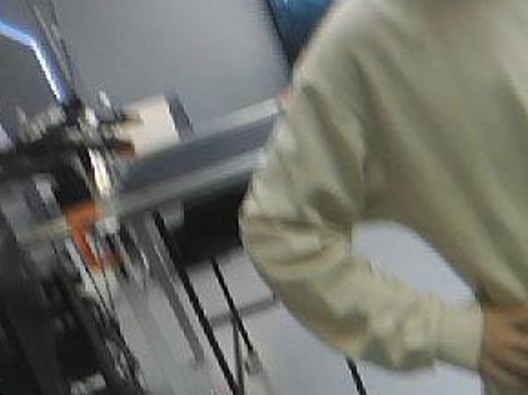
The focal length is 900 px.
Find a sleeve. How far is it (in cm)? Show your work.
Pixel: (306, 202)
Endpoints: (273, 137), (418, 368)
Apparent size = sqrt((418 - 273)**2 + (368 - 137)**2) = 273 px
Physical size ~ 28.5 cm
Distance = focal length * physical size / apparent size = 900 * 28.5 / 273 = 94.0 cm
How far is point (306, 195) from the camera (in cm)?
91.4
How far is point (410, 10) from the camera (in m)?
0.85
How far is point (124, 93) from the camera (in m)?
4.24
